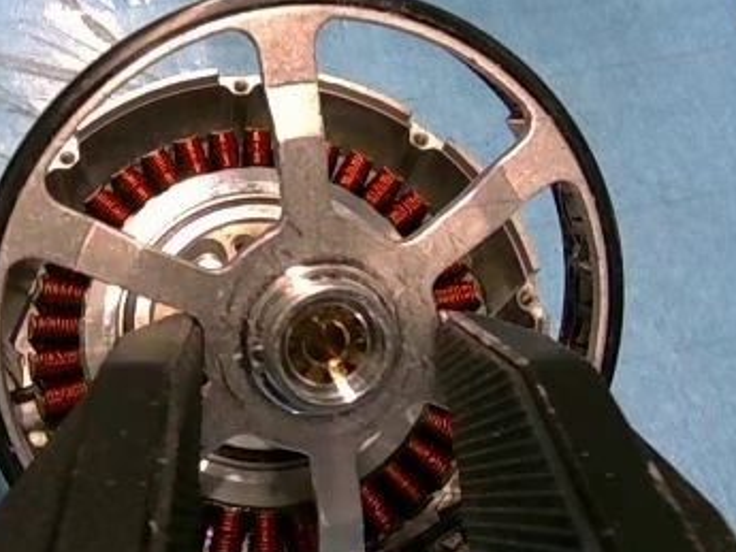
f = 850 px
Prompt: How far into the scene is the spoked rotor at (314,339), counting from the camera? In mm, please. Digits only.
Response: 109

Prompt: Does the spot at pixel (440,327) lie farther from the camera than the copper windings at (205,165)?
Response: no

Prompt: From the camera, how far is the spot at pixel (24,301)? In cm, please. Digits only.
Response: 12.1

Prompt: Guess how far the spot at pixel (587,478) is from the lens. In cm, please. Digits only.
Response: 7.1

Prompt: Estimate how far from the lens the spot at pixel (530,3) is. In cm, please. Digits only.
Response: 21.1

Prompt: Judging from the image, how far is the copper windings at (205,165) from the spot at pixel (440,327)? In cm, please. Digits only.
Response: 5.1

